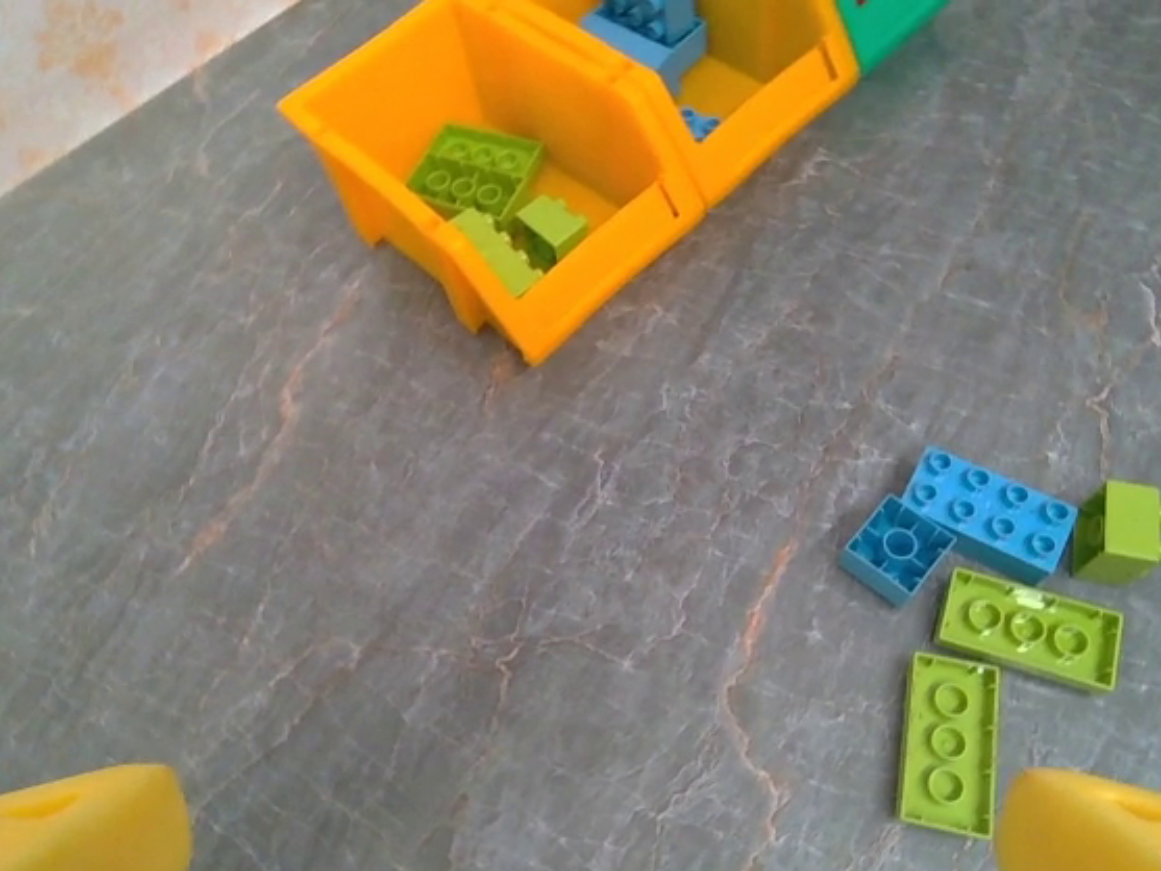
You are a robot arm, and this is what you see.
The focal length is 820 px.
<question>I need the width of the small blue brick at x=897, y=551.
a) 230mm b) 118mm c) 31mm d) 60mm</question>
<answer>c</answer>
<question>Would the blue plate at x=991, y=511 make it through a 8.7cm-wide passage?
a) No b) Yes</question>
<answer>b</answer>
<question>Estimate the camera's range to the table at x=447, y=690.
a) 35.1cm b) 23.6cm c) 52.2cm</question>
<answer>a</answer>
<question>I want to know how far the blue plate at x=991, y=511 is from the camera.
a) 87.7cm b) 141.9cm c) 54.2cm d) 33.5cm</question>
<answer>d</answer>
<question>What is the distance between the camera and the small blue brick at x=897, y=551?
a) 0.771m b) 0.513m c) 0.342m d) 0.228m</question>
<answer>c</answer>
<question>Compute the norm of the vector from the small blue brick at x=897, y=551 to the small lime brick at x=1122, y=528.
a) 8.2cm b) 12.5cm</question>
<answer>a</answer>
